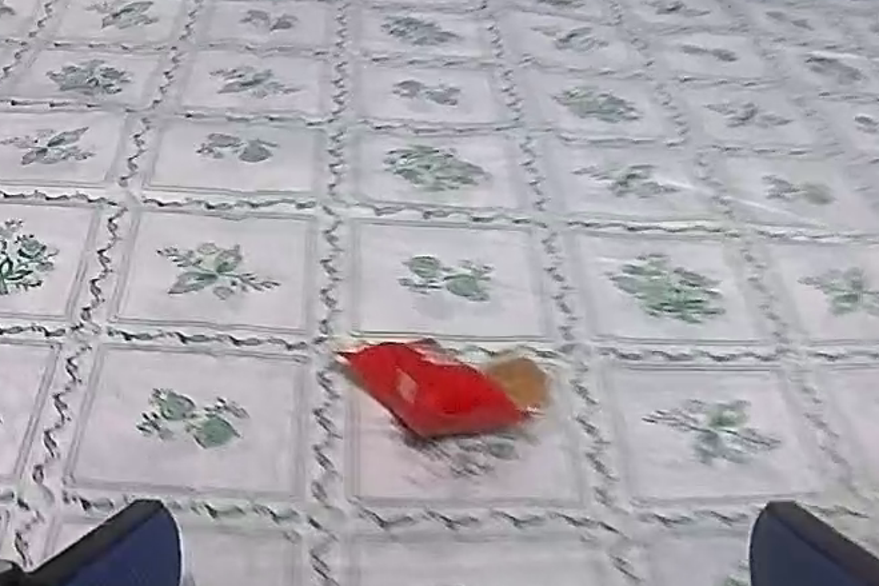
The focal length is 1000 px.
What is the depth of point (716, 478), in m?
0.364
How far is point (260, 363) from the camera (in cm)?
38.7
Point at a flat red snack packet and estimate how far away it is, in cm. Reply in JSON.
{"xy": [442, 387], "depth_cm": 35.1}
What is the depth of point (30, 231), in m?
0.427
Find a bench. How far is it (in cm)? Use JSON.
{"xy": [254, 174], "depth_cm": 47.8}
